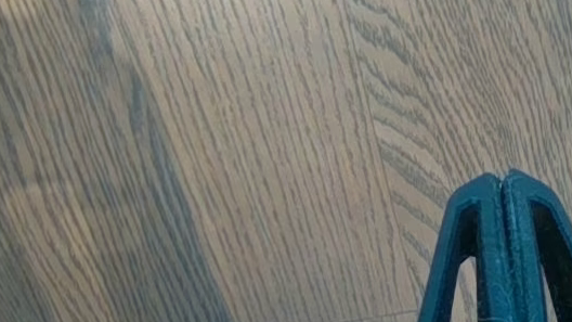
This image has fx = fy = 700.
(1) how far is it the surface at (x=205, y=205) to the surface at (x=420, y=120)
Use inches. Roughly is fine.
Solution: approx. 6 in
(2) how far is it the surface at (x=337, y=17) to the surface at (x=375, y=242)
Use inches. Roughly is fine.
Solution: approx. 5 in
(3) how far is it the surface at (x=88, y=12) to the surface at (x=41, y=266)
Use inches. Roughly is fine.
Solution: approx. 7 in
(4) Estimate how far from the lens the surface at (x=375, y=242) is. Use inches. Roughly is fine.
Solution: approx. 17 in
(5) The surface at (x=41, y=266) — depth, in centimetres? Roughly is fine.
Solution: approx. 50 cm
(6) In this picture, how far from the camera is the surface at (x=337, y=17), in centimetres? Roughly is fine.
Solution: approx. 40 cm
